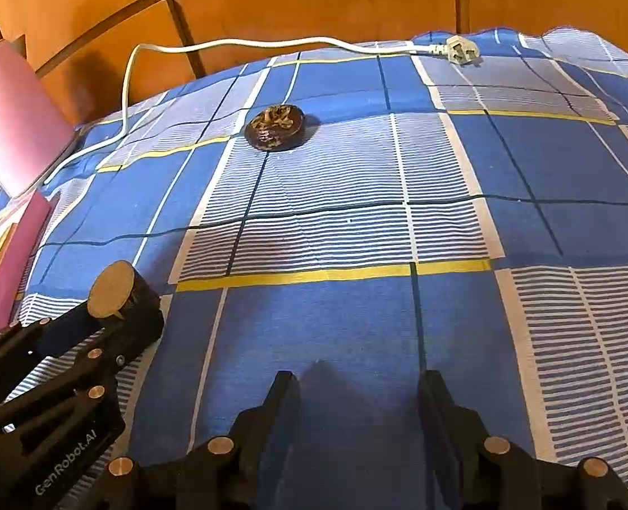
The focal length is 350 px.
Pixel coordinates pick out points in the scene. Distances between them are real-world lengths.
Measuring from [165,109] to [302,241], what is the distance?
0.328 m

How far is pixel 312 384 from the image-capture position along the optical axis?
0.127 metres

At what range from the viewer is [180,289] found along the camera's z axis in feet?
0.586

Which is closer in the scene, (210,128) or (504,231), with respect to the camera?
(504,231)

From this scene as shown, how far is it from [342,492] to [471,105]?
0.278 metres

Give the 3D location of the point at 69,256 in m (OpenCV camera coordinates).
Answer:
(-0.196, -0.004, 0.225)

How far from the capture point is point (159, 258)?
0.660 feet

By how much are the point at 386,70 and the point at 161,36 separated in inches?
13.58

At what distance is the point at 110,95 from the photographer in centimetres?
47.0

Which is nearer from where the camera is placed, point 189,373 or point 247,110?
point 189,373

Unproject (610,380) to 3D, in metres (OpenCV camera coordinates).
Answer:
(0.116, 0.047, 0.092)

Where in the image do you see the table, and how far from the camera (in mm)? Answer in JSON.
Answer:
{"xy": [477, 187], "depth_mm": 180}

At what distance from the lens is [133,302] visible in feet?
0.495

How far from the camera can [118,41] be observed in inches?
15.76

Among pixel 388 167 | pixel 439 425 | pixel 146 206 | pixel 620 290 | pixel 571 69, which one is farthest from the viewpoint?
pixel 571 69

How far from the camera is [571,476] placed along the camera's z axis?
0.053 m

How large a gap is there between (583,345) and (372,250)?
0.108 meters

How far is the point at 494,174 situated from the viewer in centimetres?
18.5
